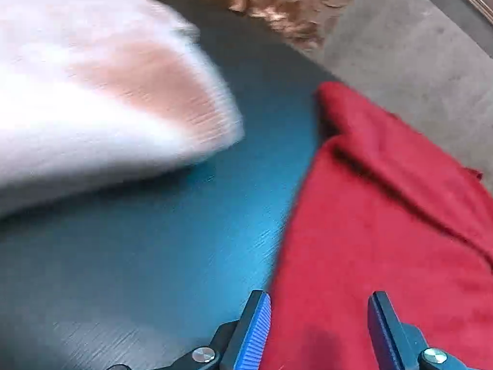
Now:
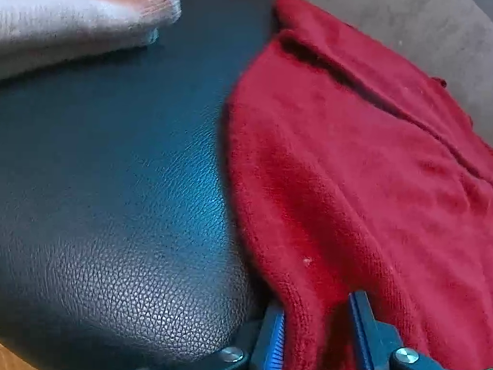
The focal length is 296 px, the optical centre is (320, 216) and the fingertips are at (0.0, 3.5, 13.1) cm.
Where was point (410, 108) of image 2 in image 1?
[452, 217]
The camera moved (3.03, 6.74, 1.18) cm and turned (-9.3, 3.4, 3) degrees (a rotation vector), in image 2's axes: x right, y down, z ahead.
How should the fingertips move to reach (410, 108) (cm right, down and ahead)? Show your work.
Same point in image 1: (452, 217)
Lens distortion: too large to triangulate
Depth ≈ 30.6 cm
Right of the camera ≈ 10.2 cm
Down from the camera ≈ -12.1 cm
Offset = (right, down, depth) - fingertips = (10.2, -12.1, 30.6) - (0.0, 3.5, 13.1) = (10.2, -15.6, 17.5) cm
Between the fingers? no
